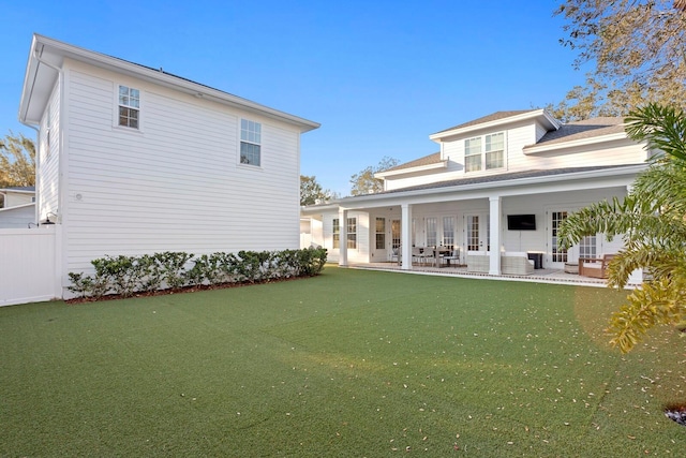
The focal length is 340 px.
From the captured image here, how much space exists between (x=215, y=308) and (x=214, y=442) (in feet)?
15.1

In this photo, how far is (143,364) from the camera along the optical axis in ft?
11.9

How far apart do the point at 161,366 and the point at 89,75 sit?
770 cm

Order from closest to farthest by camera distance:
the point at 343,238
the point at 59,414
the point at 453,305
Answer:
the point at 59,414
the point at 453,305
the point at 343,238

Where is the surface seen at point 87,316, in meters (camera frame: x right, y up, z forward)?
(-4.40, -1.51, 5.79)

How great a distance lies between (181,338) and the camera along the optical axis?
458 centimetres

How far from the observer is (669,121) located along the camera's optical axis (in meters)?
2.96

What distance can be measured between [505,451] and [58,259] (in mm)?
9022

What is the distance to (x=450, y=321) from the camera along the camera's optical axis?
215 inches

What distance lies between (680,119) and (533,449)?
3118 millimetres

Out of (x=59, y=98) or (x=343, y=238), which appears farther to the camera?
(x=343, y=238)

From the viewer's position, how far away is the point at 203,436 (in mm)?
2314

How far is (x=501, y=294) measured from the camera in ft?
25.8

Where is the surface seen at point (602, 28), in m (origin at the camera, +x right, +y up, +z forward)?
(5.96, 4.59, 7.71)

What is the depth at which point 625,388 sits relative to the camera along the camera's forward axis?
9.87ft

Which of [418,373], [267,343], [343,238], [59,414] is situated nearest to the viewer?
[59,414]

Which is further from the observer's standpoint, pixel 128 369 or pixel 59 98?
pixel 59 98

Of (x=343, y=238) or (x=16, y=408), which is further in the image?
(x=343, y=238)

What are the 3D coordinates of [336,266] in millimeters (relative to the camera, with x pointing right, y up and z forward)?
(-325, -1752, 15711)

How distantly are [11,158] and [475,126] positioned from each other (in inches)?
1352

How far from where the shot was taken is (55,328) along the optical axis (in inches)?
197

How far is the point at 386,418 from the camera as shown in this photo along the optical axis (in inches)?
99.6

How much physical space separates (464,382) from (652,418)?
52.5 inches
